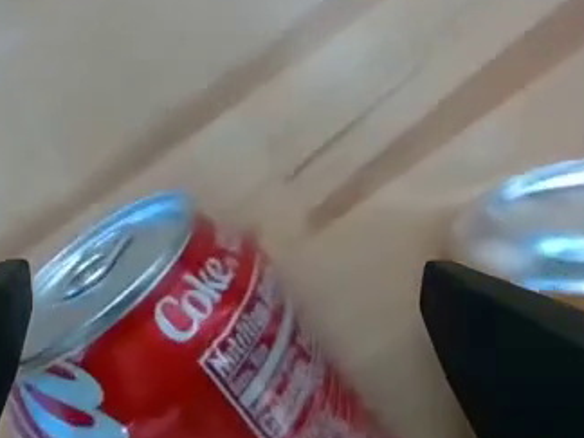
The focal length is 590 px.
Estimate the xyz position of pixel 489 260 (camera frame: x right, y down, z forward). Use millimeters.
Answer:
(54, 11, 179)

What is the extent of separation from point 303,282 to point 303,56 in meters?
0.060

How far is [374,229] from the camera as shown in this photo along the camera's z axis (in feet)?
0.547

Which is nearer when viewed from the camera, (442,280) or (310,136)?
(442,280)

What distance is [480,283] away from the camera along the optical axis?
10.1cm

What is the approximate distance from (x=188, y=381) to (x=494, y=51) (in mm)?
116

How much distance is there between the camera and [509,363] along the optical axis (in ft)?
0.300

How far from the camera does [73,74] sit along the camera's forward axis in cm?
13.0

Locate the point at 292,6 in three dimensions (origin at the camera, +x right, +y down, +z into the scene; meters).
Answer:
(0.000, -0.052, 0.142)

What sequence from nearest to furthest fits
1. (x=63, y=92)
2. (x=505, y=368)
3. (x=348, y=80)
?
(x=505, y=368), (x=63, y=92), (x=348, y=80)

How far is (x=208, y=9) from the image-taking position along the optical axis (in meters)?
0.136

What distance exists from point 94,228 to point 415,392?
10.9 centimetres

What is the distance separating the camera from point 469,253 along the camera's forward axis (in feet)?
0.581

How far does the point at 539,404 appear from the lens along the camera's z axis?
8.6 centimetres

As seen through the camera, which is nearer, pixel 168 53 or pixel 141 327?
pixel 141 327

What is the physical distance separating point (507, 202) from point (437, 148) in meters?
0.028

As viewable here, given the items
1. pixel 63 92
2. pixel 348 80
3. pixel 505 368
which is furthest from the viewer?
pixel 348 80

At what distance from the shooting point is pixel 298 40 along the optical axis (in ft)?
0.475

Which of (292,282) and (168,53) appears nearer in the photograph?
(168,53)

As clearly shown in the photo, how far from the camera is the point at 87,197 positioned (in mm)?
139

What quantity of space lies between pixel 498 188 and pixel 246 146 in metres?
0.073

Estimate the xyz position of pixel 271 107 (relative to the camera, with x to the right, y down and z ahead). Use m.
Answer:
(-0.006, -0.028, 0.148)

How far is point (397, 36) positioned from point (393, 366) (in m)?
0.094
